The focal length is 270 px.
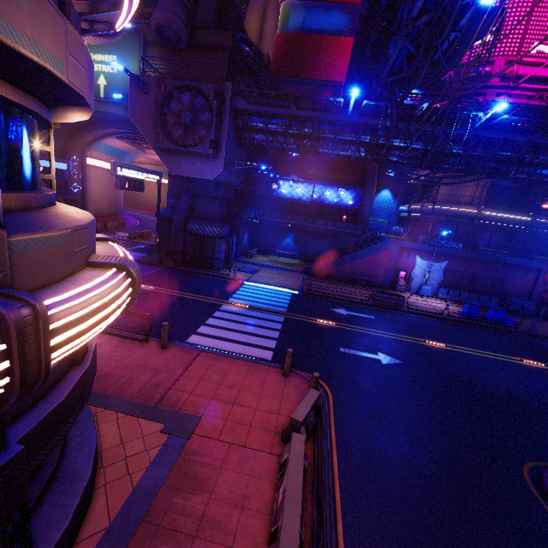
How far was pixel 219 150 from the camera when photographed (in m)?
19.0

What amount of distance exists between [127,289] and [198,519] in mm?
4681

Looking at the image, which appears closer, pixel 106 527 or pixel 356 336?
pixel 106 527

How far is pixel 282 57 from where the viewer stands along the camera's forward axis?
116ft

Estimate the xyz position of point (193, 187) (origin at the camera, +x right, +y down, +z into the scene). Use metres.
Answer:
(-6.68, -7.10, 22.61)

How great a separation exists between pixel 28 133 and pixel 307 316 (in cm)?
1485

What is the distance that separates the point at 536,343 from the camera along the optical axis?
18047mm

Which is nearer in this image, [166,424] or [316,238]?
[166,424]

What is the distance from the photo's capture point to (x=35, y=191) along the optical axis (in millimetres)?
3967

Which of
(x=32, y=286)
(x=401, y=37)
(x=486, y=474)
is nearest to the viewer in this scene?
(x=32, y=286)

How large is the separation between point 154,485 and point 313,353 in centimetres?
810

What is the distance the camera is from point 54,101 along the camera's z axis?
3.70 metres

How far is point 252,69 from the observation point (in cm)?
2931

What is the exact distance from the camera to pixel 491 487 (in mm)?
7129

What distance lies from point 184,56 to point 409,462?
29.9 metres

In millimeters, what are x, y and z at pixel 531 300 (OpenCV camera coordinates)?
(23095, 2421, 24594)

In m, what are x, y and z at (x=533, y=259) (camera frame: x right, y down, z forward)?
(23.29, -1.35, 24.64)

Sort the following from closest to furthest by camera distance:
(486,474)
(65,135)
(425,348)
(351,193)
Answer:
(486,474) < (425,348) < (65,135) < (351,193)

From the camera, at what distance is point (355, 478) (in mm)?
6824

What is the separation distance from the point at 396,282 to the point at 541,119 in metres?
14.8

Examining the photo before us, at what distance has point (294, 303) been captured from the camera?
1873cm

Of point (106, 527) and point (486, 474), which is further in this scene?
point (486, 474)

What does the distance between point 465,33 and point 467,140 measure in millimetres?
7812
